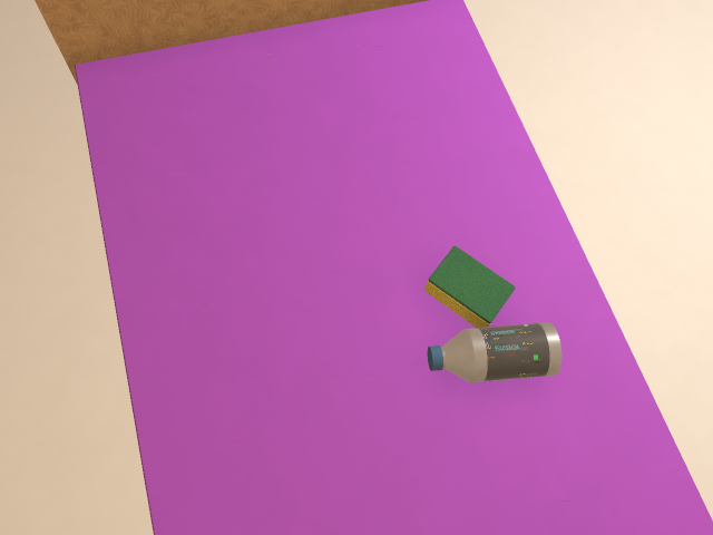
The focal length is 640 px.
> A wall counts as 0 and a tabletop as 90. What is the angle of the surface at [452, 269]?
Approximately 90 degrees.
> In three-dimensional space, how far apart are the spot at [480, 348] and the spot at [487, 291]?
Approximately 8.9cm.
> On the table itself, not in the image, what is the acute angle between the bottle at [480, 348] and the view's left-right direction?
Approximately 6 degrees.
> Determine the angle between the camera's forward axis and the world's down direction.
Approximately 24 degrees.
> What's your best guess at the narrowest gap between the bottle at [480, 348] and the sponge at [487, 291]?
Approximately 0.5cm.
